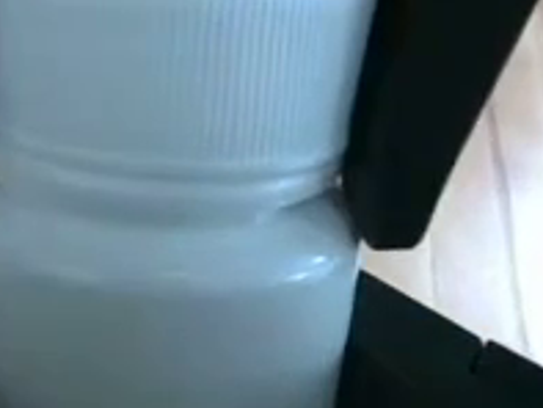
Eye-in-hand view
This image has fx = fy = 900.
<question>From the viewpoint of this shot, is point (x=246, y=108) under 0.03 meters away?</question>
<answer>Nope.</answer>
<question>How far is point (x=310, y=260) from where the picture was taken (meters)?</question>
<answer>0.072 meters.</answer>
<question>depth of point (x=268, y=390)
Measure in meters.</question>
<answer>0.075 meters.</answer>
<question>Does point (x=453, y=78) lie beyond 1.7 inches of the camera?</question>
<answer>Yep.</answer>
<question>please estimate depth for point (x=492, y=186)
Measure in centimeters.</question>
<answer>46.8 centimeters.</answer>
